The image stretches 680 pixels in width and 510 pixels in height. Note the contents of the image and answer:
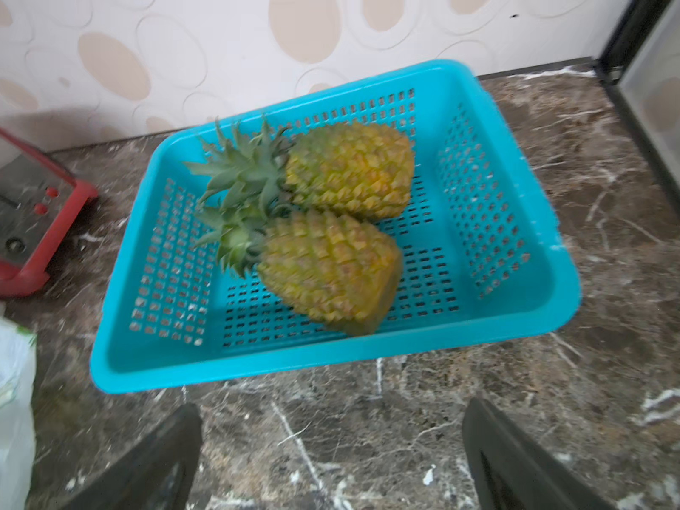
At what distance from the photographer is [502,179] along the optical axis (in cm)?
22.7

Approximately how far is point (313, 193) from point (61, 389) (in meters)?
0.37

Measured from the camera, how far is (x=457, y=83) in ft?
0.92

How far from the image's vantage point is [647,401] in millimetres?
228

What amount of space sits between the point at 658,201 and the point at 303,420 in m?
0.41

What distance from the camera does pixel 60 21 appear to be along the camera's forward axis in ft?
1.36

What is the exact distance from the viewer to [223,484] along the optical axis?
258mm

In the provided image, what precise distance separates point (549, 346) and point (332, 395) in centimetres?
20.1

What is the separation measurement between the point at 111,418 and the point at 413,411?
321 mm

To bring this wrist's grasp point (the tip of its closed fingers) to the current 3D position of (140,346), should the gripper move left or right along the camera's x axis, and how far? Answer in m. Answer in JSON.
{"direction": "left", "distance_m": 0.172}

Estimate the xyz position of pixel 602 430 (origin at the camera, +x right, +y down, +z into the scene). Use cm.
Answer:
(20.4, 12.7, 22.6)

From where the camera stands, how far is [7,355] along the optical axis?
1.030 ft

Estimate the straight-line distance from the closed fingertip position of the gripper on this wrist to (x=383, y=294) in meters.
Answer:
0.14

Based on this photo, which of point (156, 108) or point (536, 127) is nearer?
point (536, 127)

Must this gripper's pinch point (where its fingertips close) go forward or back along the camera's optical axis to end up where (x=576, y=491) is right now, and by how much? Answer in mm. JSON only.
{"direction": "back", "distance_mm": 37}

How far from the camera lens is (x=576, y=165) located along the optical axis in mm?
329

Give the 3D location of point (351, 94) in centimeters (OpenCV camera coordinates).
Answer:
(1.3, -16.1, 30.6)

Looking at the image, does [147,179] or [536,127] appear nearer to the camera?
[147,179]

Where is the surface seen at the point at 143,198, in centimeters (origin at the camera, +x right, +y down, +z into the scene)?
(-20.5, -5.5, 29.2)

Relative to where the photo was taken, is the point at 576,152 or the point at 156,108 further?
the point at 156,108

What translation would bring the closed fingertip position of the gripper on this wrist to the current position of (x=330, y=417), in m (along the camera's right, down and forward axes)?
(-0.008, 0.091, 0.170)

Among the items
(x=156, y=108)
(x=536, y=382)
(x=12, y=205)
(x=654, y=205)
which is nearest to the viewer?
(x=536, y=382)

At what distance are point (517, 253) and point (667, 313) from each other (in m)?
0.16

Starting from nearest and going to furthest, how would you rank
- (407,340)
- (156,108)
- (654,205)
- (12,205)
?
(407,340) < (654,205) < (12,205) < (156,108)

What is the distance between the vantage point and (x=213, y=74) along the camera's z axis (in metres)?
0.47

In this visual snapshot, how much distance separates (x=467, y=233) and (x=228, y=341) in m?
0.27

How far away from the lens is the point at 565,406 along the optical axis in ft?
0.78
